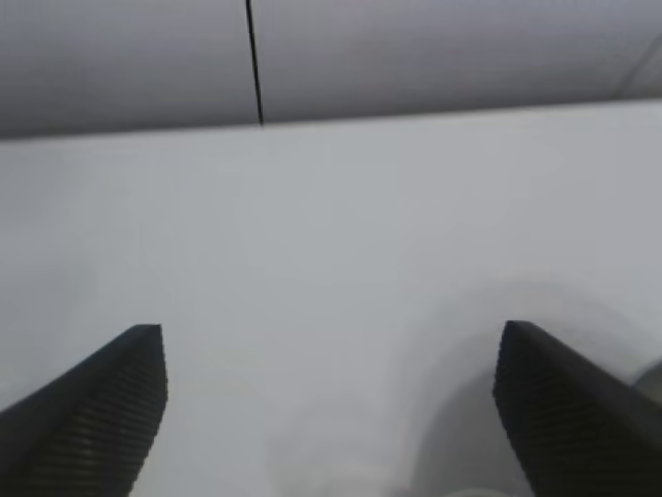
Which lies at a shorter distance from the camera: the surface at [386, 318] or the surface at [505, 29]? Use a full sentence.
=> In the comparison between the surface at [386, 318] and the surface at [505, 29], the closer to the camera is the surface at [386, 318].
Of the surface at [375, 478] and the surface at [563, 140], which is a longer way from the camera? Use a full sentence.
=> In terms of distance to the camera, between the surface at [375, 478] and the surface at [563, 140] the larger belongs to the surface at [563, 140].
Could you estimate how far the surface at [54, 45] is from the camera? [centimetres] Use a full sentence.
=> From where the picture was taken, the surface at [54, 45] is about 47.5 cm away.
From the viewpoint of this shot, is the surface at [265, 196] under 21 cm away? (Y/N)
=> N
